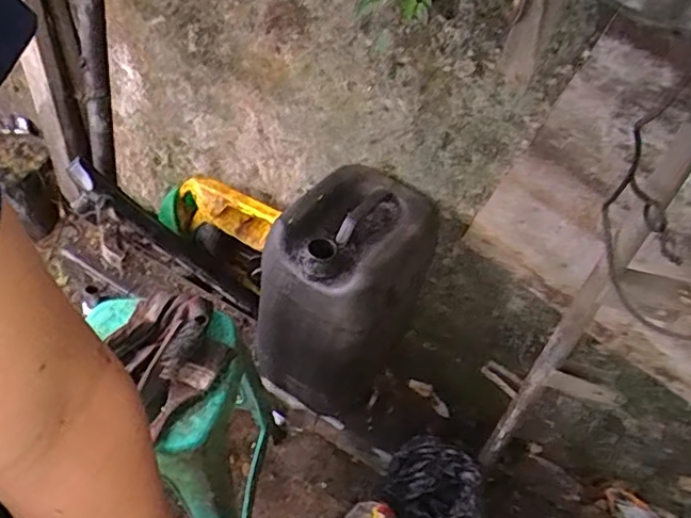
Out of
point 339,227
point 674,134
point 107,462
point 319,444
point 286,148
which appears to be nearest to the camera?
point 107,462

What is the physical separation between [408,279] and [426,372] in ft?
1.443

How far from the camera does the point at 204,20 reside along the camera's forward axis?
1107 mm

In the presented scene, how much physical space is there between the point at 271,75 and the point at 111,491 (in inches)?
35.30

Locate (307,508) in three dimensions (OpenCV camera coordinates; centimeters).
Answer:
(-7.5, 49.2, 122.0)

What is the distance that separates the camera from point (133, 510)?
359 millimetres

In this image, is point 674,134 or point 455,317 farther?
point 455,317

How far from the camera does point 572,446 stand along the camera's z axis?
1253mm

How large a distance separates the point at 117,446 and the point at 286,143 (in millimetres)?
900

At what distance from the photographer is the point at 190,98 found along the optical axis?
1281 mm

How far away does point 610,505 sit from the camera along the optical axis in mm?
1202

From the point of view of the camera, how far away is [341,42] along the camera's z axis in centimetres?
99.0

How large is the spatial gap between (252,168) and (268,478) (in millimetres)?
636

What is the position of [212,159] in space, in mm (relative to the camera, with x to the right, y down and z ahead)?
(-290, -218, 1354)

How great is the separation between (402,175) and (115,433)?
0.832 m

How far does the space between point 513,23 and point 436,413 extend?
2.802 ft

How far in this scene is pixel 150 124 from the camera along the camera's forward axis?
1.393 metres

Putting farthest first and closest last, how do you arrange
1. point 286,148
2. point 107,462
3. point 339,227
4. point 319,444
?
point 319,444
point 286,148
point 339,227
point 107,462

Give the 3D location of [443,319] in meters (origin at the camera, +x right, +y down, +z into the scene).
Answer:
(0.202, 0.125, 1.284)

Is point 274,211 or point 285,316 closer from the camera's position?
point 285,316

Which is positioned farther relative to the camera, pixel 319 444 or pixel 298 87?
pixel 319 444

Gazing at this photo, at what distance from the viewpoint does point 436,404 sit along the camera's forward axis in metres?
1.358

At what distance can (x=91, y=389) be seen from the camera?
0.315m
